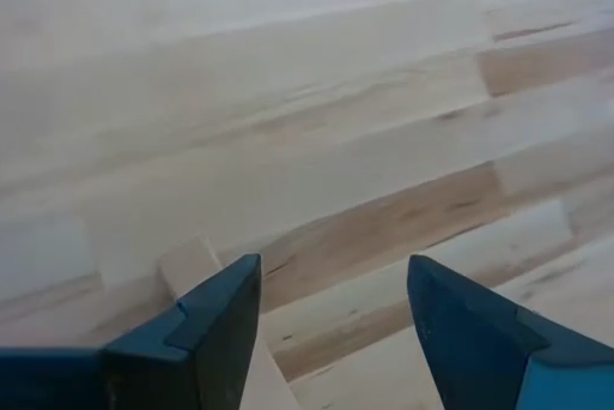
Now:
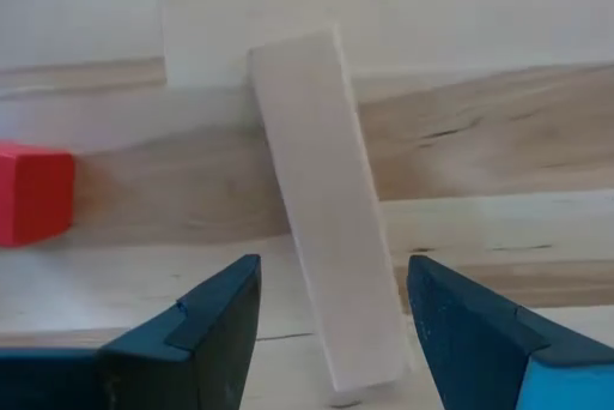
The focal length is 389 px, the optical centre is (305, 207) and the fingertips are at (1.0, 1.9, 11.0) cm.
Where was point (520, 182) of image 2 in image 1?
[327, 281]
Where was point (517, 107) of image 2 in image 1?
[312, 242]
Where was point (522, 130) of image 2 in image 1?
[319, 253]
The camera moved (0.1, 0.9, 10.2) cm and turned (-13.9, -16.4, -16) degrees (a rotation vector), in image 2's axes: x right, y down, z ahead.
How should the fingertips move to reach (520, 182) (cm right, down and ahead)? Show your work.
In image 1: (327, 281)
Lens distortion: small
Corrected for the turn = (327, 281) rotated by (13.9, 16.4, 16) degrees = (432, 207)
Shift in x = 432 - 520 = -88 px
Pixels from centre = 432 - 305 = 127 px
Depth = (focal length * move right - pixels from centre * move ahead) / shift = (389 * 0.1 - 127 * 10.2) / (-88) = (38.9 - 1295.4) / (-88) = -1256.5 / (-88) = 14.3 cm
Right of the camera = (x - centre x) * depth / focal length = (520 - 305) * 14.3 / 389 = 7.9 cm
Down from the camera = (y - centre y) * depth / focal length = (182 - 207) * 14.3 / 389 = -0.9 cm
Offset = (right, down, depth) - fingertips = (7.9, -0.9, 14.3) - (1.0, 1.9, 11.0) = (6.9, -2.8, 3.3) cm
Is that point where the fingertips would close? no
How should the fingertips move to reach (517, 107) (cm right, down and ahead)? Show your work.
In image 1: (312, 242)
Lens distortion: small
Corrected for the turn = (312, 242) rotated by (13.9, 16.4, 16) degrees = (430, 164)
Shift in x = 430 - 517 = -87 px
Pixels from centre = 430 - 305 = 125 px
Depth = (focal length * move right - pixels from centre * move ahead) / shift = (389 * 0.1 - 125 * 10.2) / (-87) = (38.9 - 1275) / (-87) = -1236.1 / (-87) = 14.2 cm
Right of the camera = (x - centre x) * depth / focal length = (517 - 305) * 14.2 / 389 = 7.7 cm
Down from the camera = (y - centre y) * depth / focal length = (107 - 207) * 14.2 / 389 = -3.7 cm
Offset = (right, down, depth) - fingertips = (7.7, -3.7, 14.2) - (1.0, 1.9, 11.0) = (6.7, -5.6, 3.2) cm
Is that point where the fingertips would close? no
